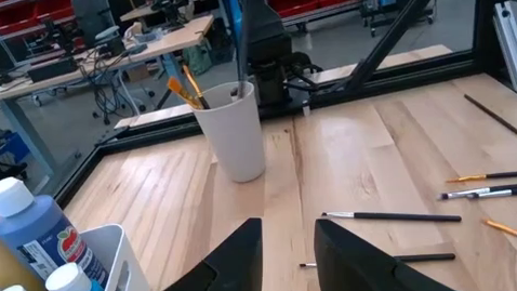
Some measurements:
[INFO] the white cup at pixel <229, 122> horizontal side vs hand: left
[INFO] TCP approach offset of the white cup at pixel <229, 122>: 33 centimeters
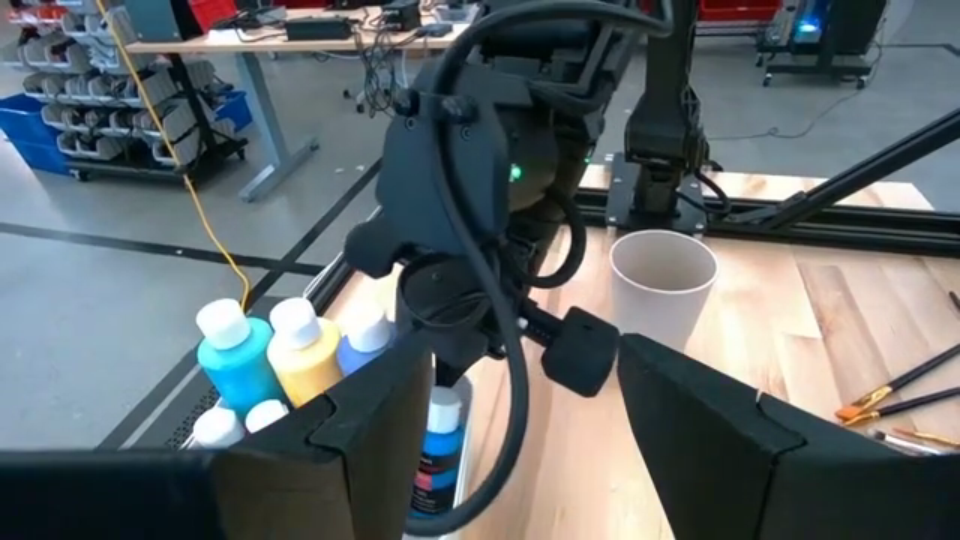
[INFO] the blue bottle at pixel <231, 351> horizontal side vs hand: left
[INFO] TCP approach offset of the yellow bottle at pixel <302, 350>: 18 centimeters
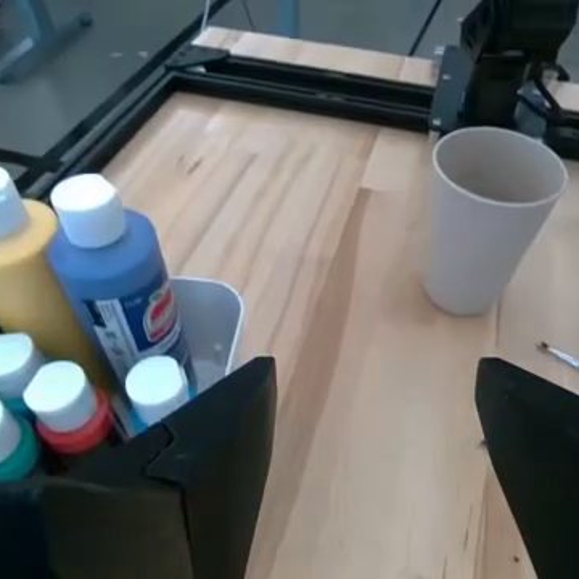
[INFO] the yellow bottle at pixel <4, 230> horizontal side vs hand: left
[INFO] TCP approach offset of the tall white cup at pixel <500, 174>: 28 centimeters
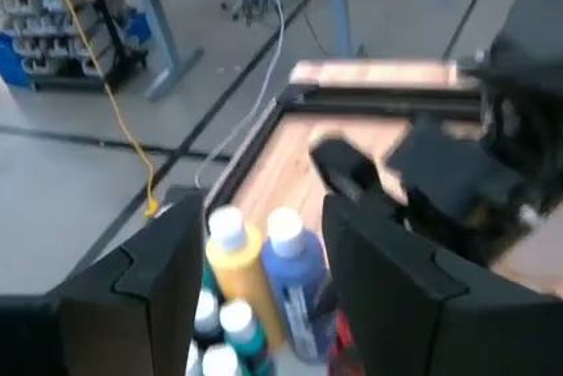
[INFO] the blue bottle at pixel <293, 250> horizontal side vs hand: right
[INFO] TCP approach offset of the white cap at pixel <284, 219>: 19 centimeters
